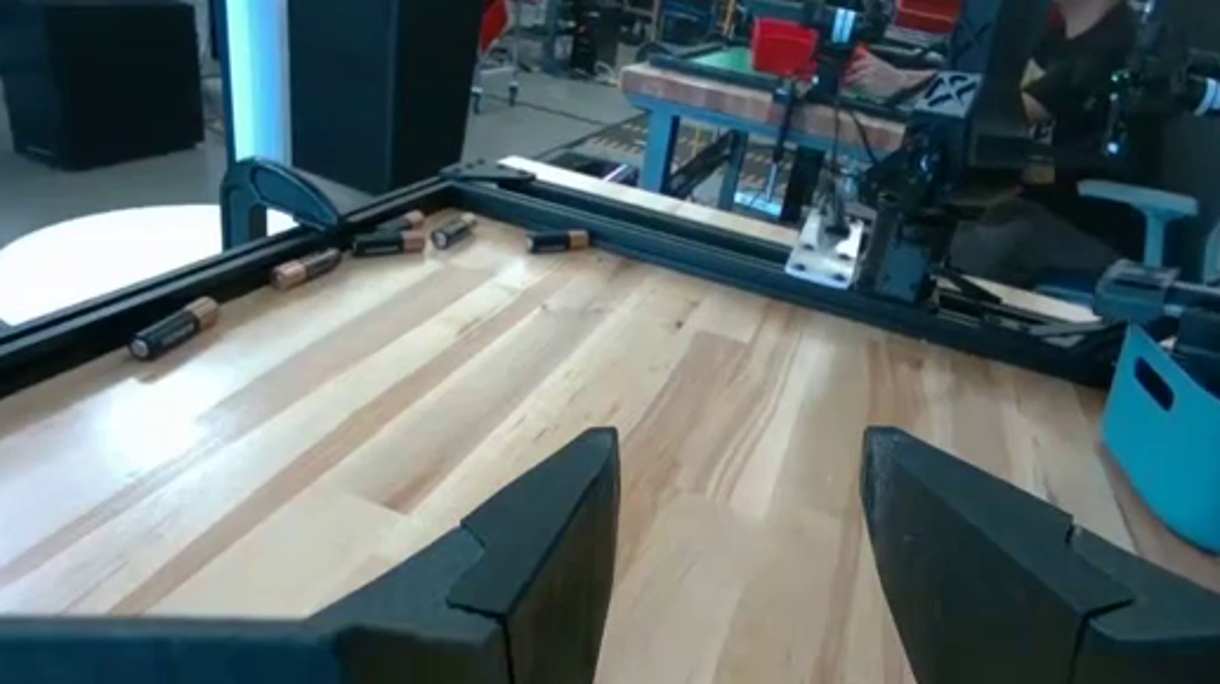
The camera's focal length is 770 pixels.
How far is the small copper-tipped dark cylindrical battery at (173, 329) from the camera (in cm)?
37.3
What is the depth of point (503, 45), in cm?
517.1
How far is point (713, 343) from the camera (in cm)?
49.2
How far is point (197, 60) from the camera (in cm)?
309.3
